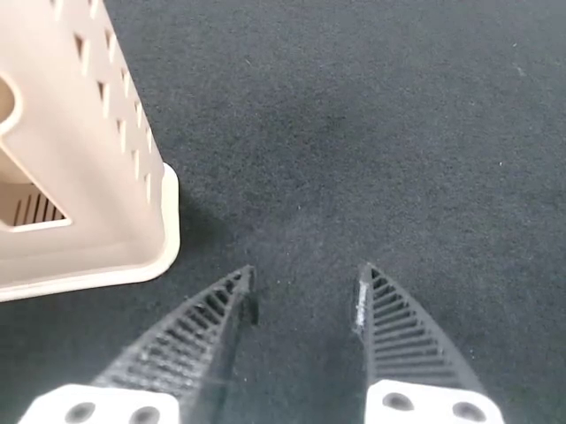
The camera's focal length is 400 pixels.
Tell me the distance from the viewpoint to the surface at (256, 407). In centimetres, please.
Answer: 15.4
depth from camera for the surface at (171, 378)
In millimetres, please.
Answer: 82
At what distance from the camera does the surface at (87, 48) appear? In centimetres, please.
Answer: 11.0
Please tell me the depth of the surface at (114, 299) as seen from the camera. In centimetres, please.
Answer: 17.6
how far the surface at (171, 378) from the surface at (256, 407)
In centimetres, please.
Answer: 8.5
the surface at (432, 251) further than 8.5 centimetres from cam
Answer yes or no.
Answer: yes
